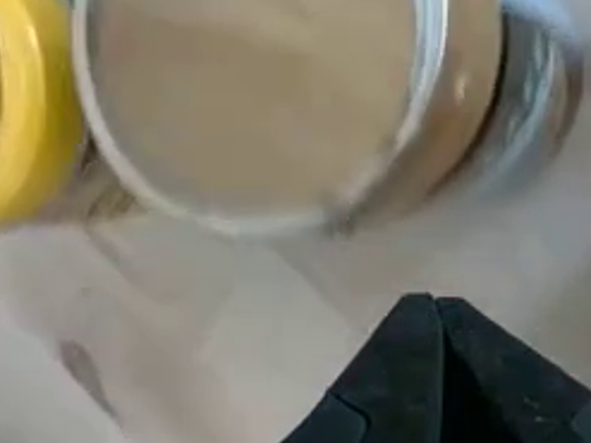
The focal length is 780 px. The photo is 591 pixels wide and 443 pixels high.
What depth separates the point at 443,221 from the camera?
0.204 meters

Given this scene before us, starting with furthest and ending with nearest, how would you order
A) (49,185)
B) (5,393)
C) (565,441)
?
(5,393)
(49,185)
(565,441)

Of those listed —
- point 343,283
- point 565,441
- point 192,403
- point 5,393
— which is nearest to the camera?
point 565,441

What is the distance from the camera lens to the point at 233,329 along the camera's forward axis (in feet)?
0.789

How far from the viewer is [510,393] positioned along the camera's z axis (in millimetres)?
73

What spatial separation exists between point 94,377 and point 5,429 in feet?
0.161

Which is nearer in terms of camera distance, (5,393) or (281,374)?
(281,374)

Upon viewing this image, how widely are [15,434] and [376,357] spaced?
24.2 centimetres

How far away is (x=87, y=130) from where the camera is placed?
13.4cm

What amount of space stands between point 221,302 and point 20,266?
8.6 cm

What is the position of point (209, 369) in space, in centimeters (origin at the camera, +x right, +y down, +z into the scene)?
(-2.6, 4.6, 24.6)

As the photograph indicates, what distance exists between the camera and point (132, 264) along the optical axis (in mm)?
258

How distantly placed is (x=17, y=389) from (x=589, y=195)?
211 millimetres

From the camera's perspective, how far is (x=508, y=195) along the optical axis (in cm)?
19.5

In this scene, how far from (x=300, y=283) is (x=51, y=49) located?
0.383 ft

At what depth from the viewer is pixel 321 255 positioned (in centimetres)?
22.4

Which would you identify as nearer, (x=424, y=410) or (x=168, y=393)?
(x=424, y=410)

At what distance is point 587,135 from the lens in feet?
0.605

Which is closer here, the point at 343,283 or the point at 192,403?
the point at 343,283

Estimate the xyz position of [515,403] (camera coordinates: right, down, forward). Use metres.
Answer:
(0.021, 0.017, 0.071)

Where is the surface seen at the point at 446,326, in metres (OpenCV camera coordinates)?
(0.018, 0.013, 0.093)

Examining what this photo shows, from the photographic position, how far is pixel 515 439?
66 millimetres

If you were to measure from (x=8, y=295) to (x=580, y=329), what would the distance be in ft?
0.653
